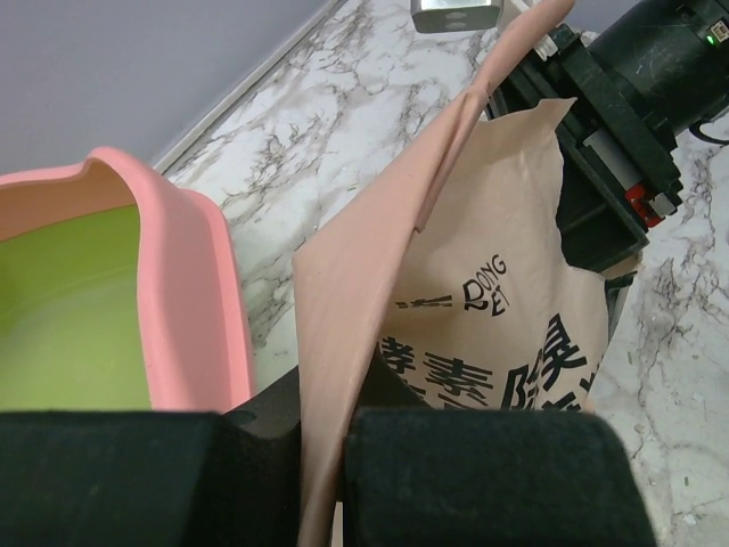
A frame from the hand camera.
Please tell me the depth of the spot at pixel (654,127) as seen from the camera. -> 0.175 m
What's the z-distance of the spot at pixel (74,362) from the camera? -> 0.391 m
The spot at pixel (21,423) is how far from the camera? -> 0.033 m
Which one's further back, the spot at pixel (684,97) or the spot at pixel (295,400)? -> the spot at pixel (684,97)
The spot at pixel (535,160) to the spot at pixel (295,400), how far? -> 0.118 m
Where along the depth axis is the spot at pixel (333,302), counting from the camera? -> 0.094 m
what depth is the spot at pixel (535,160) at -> 0.154 m
